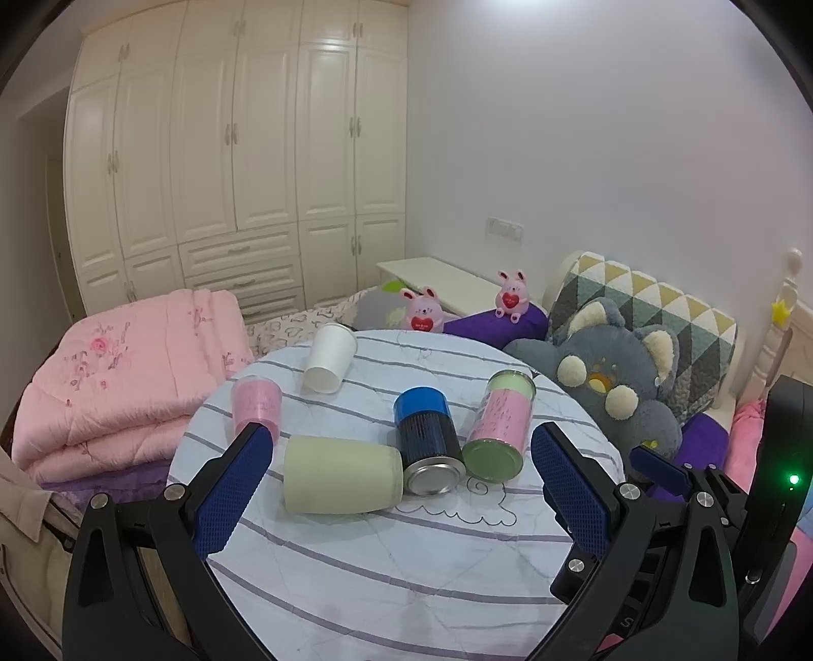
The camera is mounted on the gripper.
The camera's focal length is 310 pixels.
Q: Give me the width of the white paper cup @ (334, 345), please.
1: 1.8 cm
2: 5.8 cm
3: 3.2 cm
4: 10.6 cm
A: 2: 5.8 cm
Q: Judging by the image, how wide do you think the blue-capped black can is?
1: 2.8 cm
2: 5.9 cm
3: 12.7 cm
A: 2: 5.9 cm
